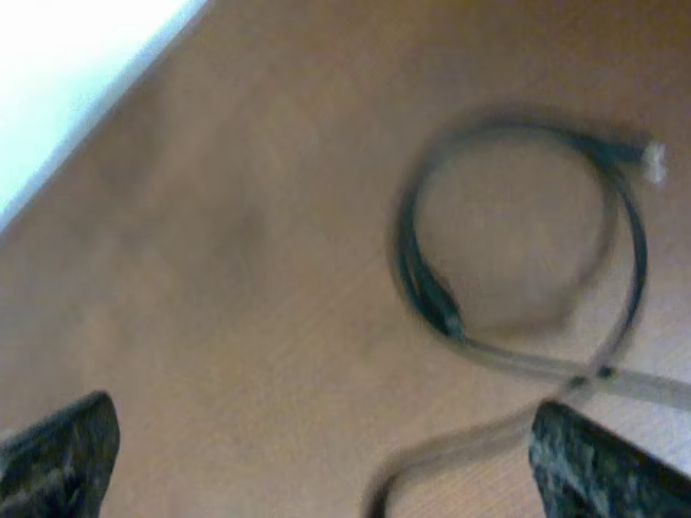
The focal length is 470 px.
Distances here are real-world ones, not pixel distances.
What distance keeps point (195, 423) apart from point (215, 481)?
0.132 feet

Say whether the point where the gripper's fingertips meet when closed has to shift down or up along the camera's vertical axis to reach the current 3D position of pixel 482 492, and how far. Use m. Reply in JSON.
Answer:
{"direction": "down", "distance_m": 0.097}

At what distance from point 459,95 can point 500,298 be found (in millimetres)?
124

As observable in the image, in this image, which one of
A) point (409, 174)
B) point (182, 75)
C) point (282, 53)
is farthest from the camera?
point (182, 75)

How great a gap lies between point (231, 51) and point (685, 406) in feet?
1.152

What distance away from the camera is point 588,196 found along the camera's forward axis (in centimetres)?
26.2

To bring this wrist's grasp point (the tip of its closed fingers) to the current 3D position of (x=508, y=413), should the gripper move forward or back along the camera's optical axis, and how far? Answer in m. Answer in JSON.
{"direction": "forward", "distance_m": 0.170}

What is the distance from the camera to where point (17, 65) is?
284 millimetres

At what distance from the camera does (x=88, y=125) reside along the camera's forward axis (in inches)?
13.98

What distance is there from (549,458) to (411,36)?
273 mm

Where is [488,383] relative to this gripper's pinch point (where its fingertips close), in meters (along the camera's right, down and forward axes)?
(0.085, 0.036, 0.174)

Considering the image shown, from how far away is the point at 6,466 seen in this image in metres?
0.062

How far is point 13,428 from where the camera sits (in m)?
0.361

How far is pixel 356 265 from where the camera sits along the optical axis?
0.295 metres

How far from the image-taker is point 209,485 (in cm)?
31.1

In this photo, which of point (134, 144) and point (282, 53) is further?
point (134, 144)

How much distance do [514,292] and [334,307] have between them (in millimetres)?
107

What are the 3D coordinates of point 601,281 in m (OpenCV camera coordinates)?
(0.138, 0.012, 0.257)

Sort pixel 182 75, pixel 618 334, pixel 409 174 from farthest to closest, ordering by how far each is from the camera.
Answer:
pixel 182 75 → pixel 409 174 → pixel 618 334

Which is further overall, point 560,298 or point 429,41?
point 429,41

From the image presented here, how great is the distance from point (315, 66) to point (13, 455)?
29.4 centimetres

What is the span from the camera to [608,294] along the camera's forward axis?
0.839 feet

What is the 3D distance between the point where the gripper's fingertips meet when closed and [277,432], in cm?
22.3

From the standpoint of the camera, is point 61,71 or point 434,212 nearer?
point 434,212

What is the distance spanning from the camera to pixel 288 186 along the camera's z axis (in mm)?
311

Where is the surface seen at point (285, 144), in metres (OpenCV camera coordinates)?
(-0.040, -0.077, 0.314)

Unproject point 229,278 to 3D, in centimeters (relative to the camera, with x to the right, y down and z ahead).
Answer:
(-8.0, 1.3, 31.8)
